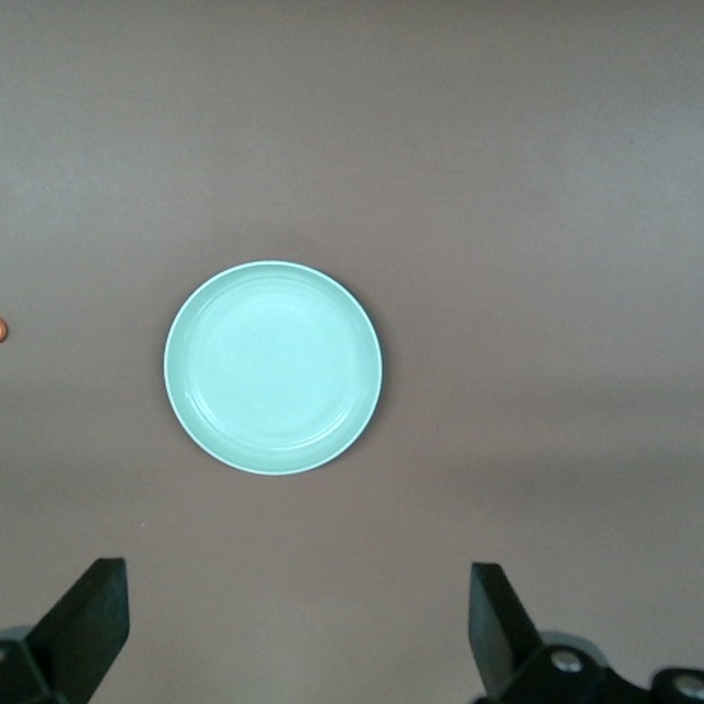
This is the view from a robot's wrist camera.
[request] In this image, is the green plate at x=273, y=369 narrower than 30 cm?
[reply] yes
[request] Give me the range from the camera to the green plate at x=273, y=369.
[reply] about 55.1 cm
